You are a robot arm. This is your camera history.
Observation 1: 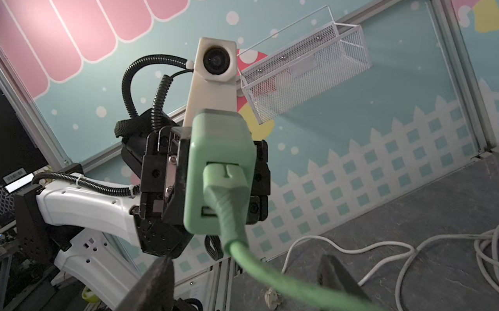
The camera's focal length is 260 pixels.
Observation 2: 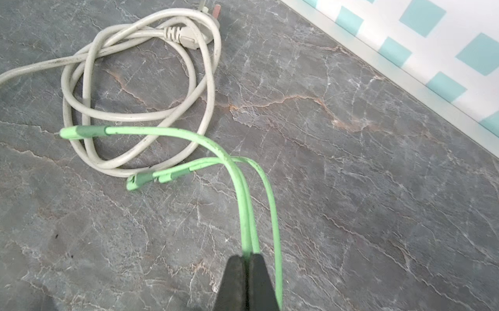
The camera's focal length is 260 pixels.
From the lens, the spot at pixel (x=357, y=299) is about 201 millimetres away.
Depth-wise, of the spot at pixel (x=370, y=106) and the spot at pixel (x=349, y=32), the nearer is the spot at pixel (x=370, y=106).
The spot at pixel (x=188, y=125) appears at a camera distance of 238 millimetres.
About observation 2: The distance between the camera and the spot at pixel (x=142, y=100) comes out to 246 millimetres.
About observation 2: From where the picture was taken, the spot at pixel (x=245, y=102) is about 246 millimetres away.
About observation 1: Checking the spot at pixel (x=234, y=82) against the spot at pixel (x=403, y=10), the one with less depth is the spot at pixel (x=234, y=82).
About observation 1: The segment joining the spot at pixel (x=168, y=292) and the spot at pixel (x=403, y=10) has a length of 751 millimetres.
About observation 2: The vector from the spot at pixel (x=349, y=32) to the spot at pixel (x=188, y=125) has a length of 217 millimetres.
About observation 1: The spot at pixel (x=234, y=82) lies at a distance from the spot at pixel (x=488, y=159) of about 691 millimetres.
